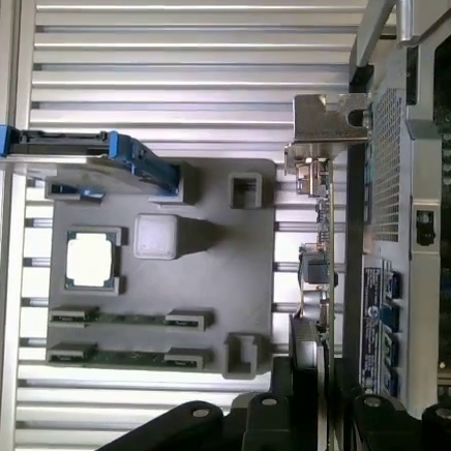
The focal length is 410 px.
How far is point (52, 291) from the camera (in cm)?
38.9
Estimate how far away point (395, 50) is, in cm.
25.8
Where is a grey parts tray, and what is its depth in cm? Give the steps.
Pixel: (189, 309)
Edges: (52, 260), (272, 269)
Span in the image = √((272 − 52)² + (269 − 260)²) = 220 px
Actual span ≈ 21.3 cm
Depth = focal length × actual span / span in the image = 410 × 21.3 / 220 = 39.7 cm
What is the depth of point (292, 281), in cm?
38.9
